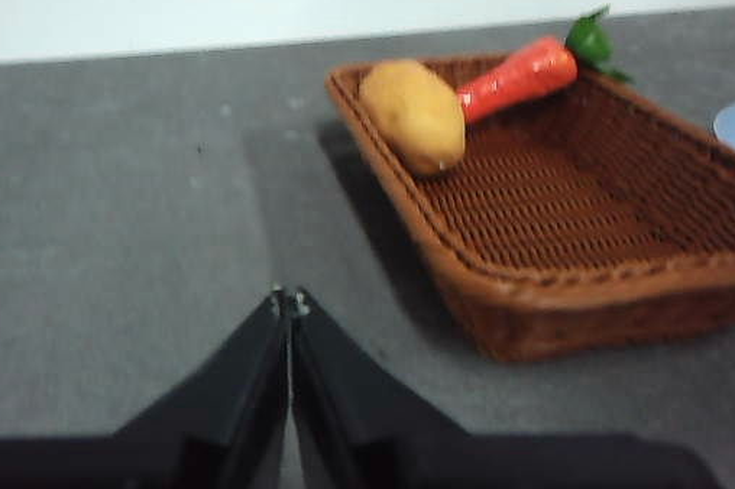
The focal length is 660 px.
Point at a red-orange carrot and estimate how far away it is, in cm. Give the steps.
Position in the image: (540, 68)
Edges: (505, 60), (525, 100)
Span in pixels = √((525 - 505)² + (100 - 60)²) = 45 px
Physical span ≈ 3.3 cm
Depth = focal length × physical span / span in pixels = 660 × 3.3 / 45 = 48.4 cm
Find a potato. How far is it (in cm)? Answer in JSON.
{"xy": [414, 107], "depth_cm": 41.2}
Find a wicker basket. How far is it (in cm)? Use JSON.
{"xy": [582, 227], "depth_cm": 38.5}
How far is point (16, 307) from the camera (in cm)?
35.1
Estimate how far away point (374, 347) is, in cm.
31.7
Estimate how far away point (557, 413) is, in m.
0.280
